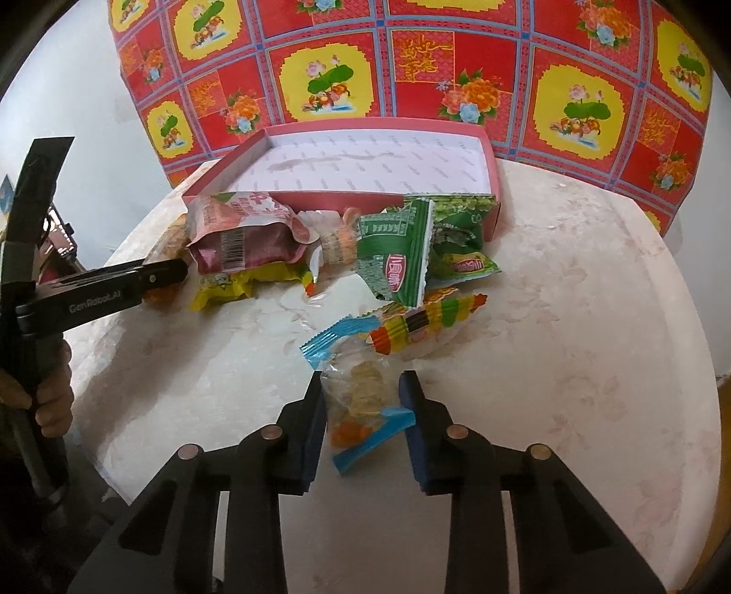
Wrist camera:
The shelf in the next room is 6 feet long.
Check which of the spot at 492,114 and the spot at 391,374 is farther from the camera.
The spot at 492,114 is further away.
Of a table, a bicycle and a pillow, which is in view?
Table
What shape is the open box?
The open box is rectangular and shallow.
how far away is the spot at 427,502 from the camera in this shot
Roughly 97 mm from the viewpoint.
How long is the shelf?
6 feet
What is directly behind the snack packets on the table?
An open, shallow box
